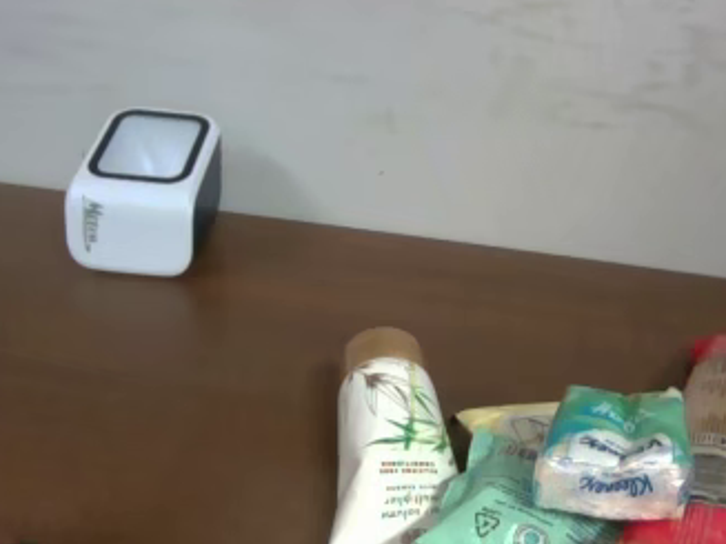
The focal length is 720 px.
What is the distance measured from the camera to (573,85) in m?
0.561

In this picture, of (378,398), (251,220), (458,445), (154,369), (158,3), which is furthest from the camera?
(251,220)

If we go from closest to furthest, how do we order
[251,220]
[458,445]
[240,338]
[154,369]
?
1. [458,445]
2. [154,369]
3. [240,338]
4. [251,220]

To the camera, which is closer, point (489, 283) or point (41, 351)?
point (41, 351)

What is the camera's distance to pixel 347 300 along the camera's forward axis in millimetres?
526

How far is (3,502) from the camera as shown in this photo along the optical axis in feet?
1.078

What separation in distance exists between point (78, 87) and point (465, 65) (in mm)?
326

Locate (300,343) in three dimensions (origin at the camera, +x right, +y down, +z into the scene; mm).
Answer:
(-39, 47, 468)

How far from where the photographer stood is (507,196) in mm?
610

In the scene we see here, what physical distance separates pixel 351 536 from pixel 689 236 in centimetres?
44.1

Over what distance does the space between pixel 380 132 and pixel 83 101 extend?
0.843ft

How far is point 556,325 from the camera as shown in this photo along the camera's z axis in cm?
51.3

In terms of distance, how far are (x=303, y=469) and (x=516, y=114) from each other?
34.9 cm

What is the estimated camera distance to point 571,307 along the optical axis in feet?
1.771

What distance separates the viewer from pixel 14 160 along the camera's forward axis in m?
0.676

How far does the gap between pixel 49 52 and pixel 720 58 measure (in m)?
0.535

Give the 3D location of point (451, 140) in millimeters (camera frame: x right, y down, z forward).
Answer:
(74, -107, 597)

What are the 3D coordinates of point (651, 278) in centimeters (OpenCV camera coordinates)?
(24.5, 0.6, 59.7)

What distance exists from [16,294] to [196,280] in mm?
119

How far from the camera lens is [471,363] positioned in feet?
1.515

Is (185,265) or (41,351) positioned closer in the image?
(41,351)

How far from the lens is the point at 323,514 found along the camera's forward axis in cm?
33.3

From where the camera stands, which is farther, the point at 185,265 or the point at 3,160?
the point at 3,160
